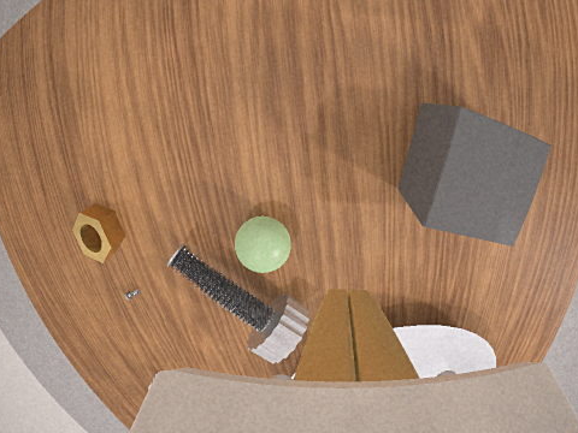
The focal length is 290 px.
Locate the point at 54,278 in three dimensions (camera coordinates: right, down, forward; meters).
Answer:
(-0.268, 0.069, 0.257)

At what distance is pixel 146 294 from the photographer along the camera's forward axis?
0.235 metres

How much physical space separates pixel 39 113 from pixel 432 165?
30.0 centimetres

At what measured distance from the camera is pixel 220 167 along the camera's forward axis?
18.1 cm

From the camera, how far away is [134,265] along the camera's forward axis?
0.735 ft

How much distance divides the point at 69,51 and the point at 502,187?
0.297 meters

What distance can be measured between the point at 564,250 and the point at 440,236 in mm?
127

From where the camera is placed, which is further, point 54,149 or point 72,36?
point 54,149

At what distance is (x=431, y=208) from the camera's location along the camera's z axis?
0.115 metres

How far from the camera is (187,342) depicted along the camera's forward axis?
0.828 ft

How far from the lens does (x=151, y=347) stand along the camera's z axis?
0.267 metres

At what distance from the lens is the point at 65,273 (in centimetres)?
24.8

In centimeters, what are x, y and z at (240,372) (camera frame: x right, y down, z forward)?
(-5.1, 15.3, 26.0)

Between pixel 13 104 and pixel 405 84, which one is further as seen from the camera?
pixel 13 104

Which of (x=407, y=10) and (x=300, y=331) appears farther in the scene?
(x=300, y=331)

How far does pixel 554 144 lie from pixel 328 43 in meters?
0.167

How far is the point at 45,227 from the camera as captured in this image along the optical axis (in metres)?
0.229
